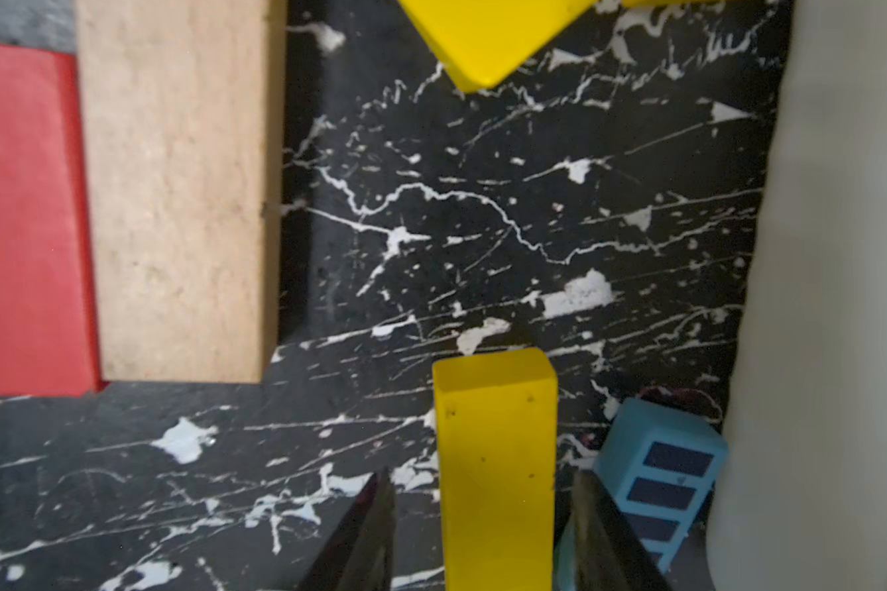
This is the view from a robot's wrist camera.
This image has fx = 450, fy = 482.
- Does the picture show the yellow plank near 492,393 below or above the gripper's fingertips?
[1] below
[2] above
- [2] above
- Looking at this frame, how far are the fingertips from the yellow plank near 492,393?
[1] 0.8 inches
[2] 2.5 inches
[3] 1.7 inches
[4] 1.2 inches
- [1] 0.8 inches
